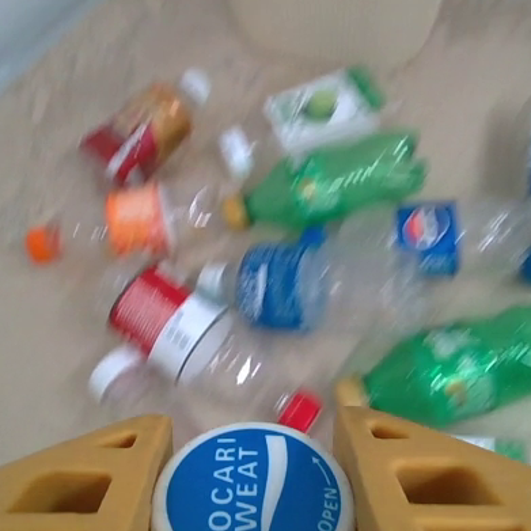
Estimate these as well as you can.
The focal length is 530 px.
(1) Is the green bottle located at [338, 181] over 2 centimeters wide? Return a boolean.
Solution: True
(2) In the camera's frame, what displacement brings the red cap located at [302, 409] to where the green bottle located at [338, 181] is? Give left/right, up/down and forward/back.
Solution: Right: 3.4 centimeters, up: 15.5 centimeters and forward: 5.9 centimeters.
